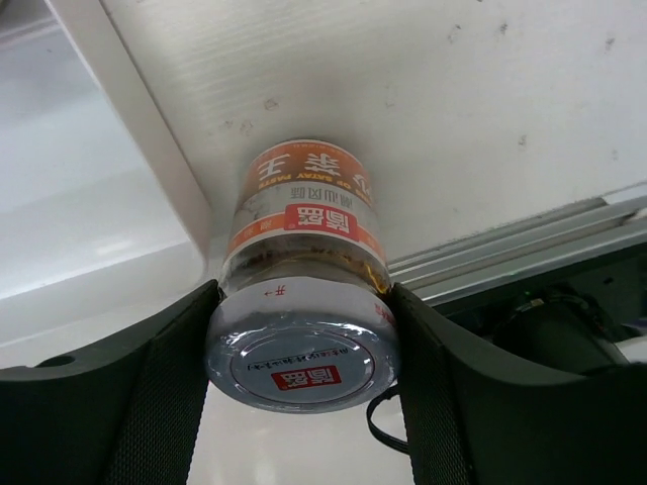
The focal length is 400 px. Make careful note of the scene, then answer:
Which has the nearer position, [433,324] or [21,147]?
[433,324]

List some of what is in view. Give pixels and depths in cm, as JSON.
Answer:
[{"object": "red-label jar", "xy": [304, 218], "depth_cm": 13.0}, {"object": "table", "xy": [485, 90], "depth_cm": 17.5}, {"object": "tray", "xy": [120, 111], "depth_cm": 12.5}]

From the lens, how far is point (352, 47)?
157 mm

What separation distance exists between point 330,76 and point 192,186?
0.247 ft

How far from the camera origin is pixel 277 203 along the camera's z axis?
0.449ft

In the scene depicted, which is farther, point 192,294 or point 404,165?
point 404,165

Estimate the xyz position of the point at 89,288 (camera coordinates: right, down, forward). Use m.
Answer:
(-0.117, 0.020, 0.196)

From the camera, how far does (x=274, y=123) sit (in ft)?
0.564

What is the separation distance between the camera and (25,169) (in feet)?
0.544

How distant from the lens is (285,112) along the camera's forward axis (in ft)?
0.556

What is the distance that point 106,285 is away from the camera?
0.636ft

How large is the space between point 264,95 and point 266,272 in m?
0.086

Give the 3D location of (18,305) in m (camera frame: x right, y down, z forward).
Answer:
(-0.155, 0.029, 0.199)

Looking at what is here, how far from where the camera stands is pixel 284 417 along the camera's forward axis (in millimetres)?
312

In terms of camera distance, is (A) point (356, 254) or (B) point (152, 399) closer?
(B) point (152, 399)

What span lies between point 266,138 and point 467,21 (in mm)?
95

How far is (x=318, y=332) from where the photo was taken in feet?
0.345

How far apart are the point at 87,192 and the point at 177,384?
0.384 feet
